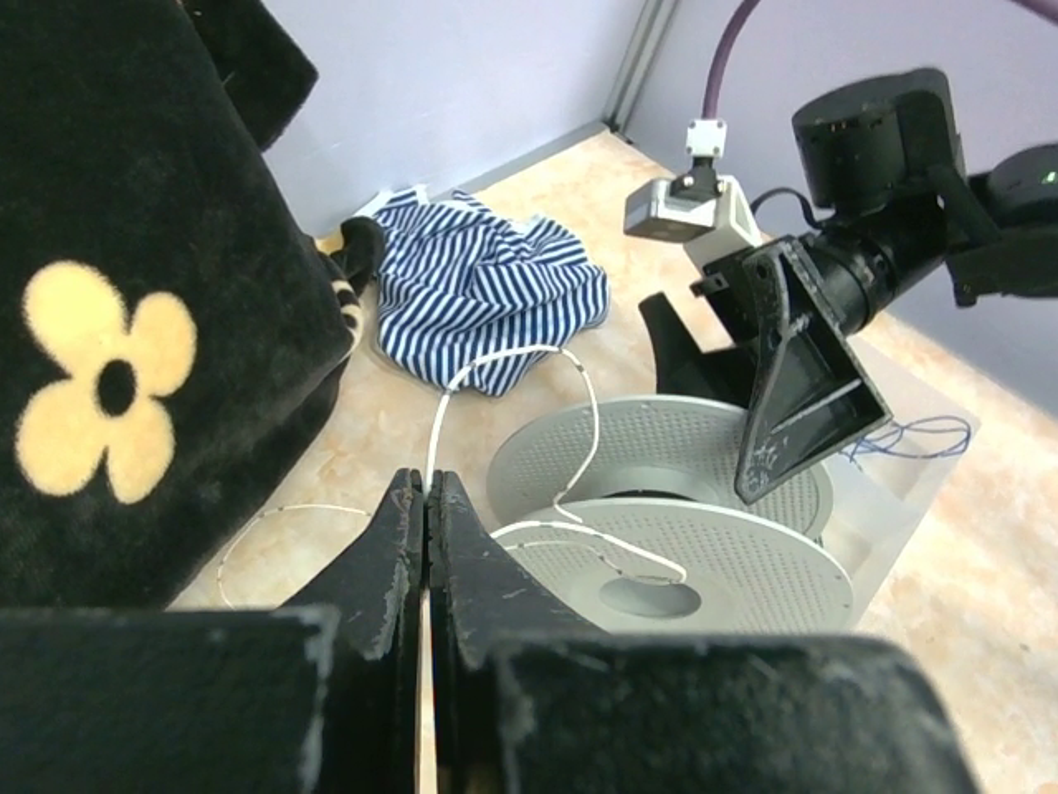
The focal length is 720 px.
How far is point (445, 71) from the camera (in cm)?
67.0
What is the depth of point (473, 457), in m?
0.558
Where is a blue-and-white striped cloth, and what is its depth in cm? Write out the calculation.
Location: (491, 285)
Edge pixels: (379, 294), (593, 265)
Span in pixels = sqrt((593 - 379)^2 + (294 - 265)^2) = 216 px
Real span: about 20.0 cm
Distance from the camera = focal length * real span / span in pixels = 720 * 20.0 / 216 = 66.7 cm
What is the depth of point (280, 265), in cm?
40.5
